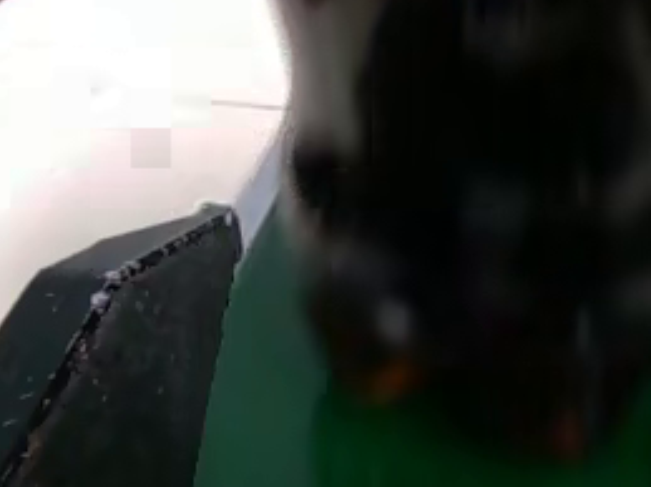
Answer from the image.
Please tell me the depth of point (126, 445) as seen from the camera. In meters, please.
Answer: 0.08 meters.
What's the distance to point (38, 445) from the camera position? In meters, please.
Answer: 0.07 meters.
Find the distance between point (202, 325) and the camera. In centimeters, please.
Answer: 9 centimeters.
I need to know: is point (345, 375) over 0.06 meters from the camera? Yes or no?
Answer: Yes.
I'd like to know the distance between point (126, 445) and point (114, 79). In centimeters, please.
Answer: 31 centimeters.
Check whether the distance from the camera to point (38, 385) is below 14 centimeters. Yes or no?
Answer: Yes.
